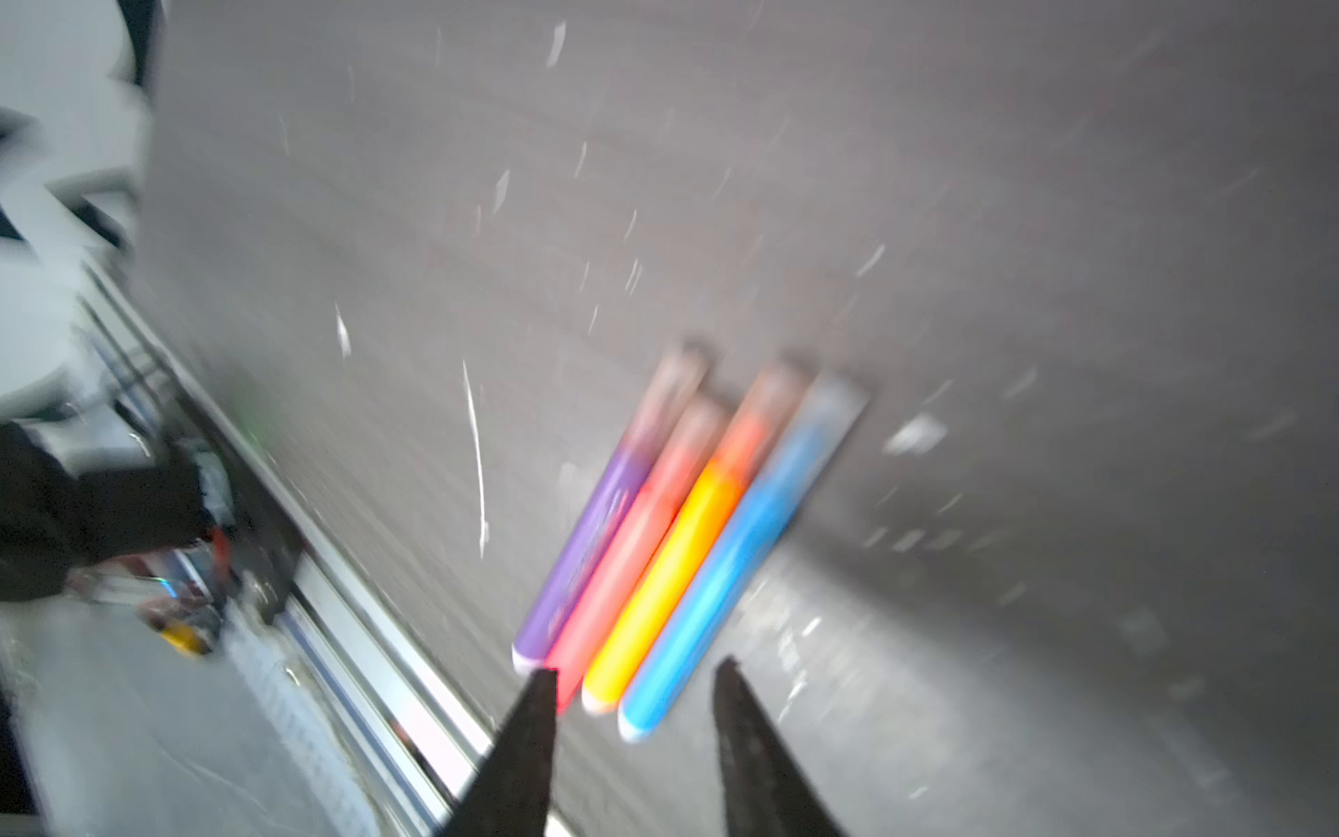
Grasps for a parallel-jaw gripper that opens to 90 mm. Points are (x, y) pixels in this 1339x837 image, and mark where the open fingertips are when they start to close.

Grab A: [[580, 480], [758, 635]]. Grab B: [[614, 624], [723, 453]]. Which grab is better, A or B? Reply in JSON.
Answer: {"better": "A", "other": "too_narrow"}

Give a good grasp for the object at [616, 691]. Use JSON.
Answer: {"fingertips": [[581, 478], [758, 638]]}

